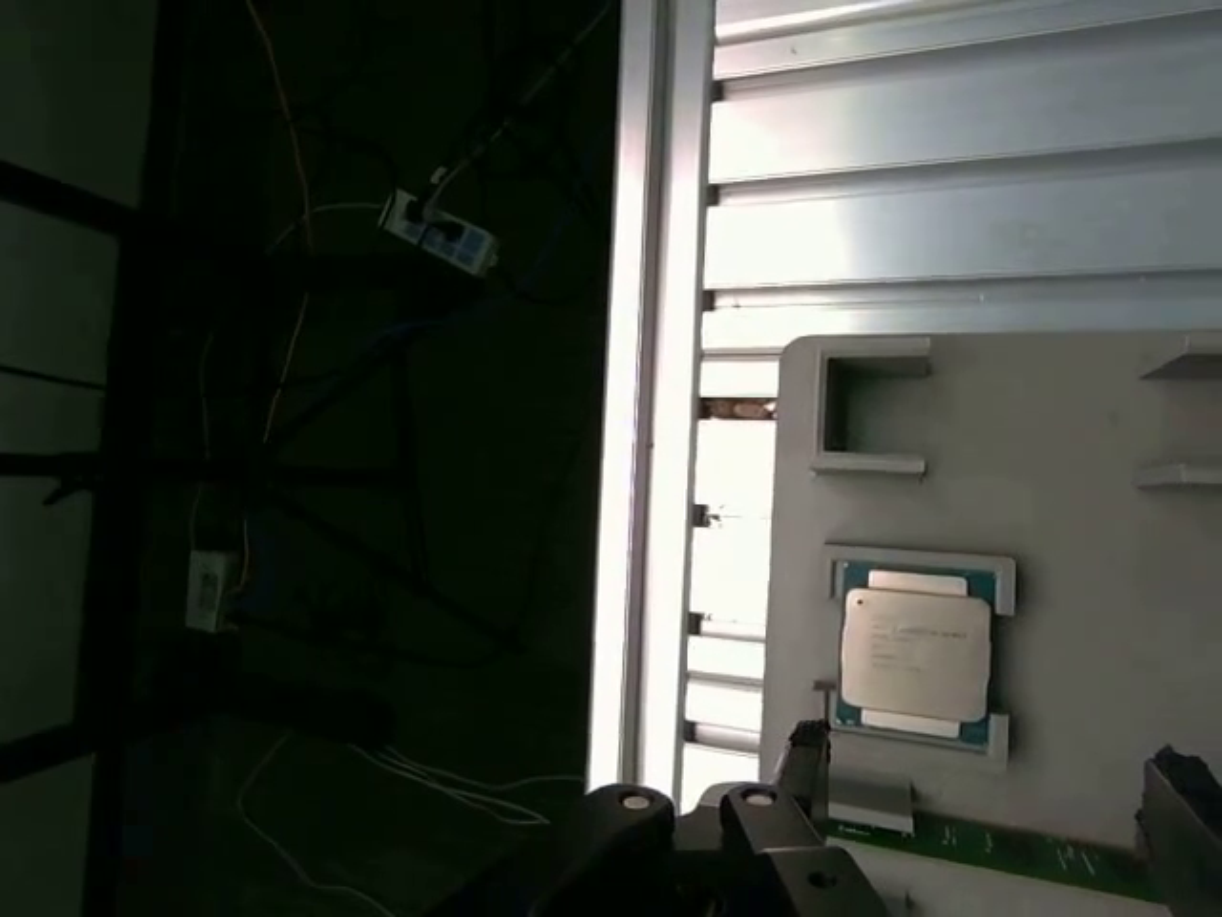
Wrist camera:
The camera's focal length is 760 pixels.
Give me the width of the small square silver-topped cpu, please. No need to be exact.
4 cm
